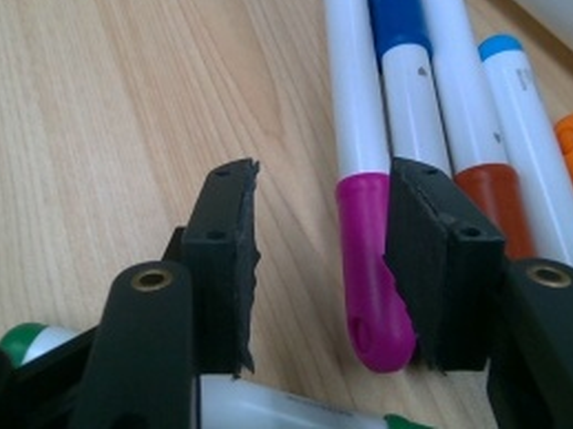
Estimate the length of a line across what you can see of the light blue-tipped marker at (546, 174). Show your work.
Real span ≈ 1.3 cm
Edge pixels: (521, 184), (565, 168)
Span in the image = √((565 - 521)² + (184 - 168)²) = 47 px
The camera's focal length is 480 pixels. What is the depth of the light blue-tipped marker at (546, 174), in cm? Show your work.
Depth = focal length × real span / span in the image = 480 × 1.3 / 47 = 13.3 cm
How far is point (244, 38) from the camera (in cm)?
16.4
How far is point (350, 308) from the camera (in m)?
0.109
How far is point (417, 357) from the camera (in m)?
0.120
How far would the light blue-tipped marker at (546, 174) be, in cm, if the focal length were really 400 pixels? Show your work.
Depth = focal length × real span / span in the image = 400 × 1.3 / 47 = 11.1 cm
